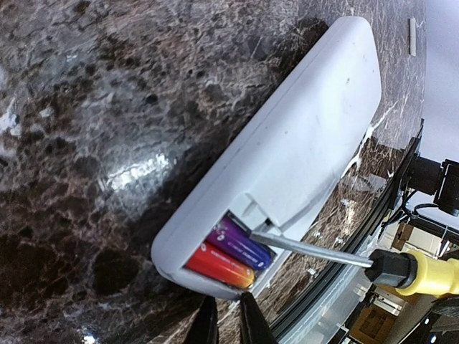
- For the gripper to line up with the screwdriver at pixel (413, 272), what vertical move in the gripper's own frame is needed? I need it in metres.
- 0.023 meters up in the tool frame.
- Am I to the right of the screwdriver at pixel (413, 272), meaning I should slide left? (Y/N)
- N
